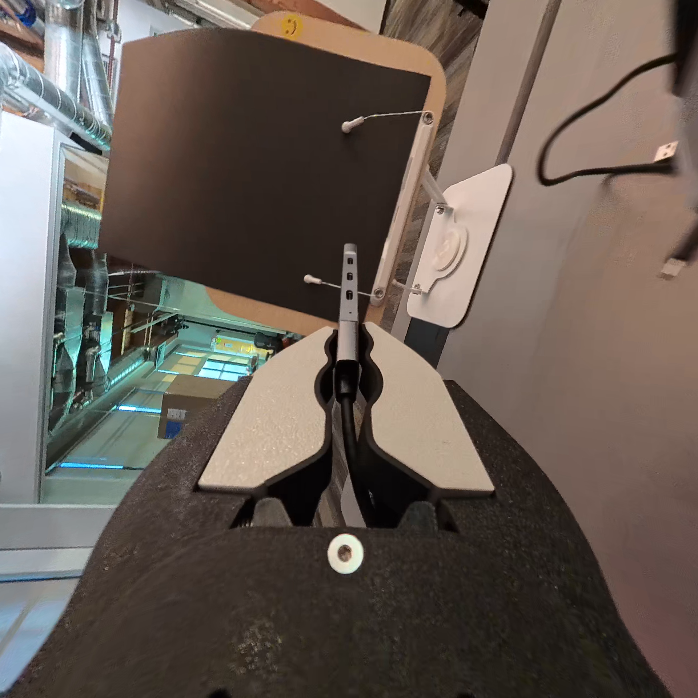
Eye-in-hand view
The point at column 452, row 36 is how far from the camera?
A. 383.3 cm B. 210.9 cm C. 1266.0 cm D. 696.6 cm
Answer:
B
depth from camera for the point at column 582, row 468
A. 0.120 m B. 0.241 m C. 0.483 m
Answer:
B
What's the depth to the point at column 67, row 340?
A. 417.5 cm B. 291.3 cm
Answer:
B
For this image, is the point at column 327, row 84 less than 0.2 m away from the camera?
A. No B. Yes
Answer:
A
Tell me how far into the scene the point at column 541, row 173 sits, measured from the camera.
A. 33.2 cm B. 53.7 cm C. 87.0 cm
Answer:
A
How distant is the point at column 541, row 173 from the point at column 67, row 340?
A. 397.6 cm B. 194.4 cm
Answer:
A
